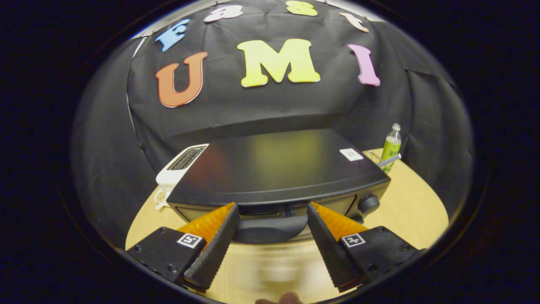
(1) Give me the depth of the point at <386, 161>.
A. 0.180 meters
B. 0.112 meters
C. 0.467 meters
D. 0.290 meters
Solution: D. 0.290 meters
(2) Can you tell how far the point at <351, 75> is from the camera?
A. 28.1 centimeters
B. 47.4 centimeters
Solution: B. 47.4 centimeters
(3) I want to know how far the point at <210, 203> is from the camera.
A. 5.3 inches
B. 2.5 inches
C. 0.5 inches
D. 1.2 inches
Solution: A. 5.3 inches
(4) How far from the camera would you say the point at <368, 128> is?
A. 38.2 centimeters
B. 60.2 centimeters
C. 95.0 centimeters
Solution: B. 60.2 centimeters
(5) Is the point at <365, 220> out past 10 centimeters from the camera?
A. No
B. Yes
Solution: B. Yes
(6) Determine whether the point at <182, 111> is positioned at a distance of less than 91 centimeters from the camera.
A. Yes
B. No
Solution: A. Yes
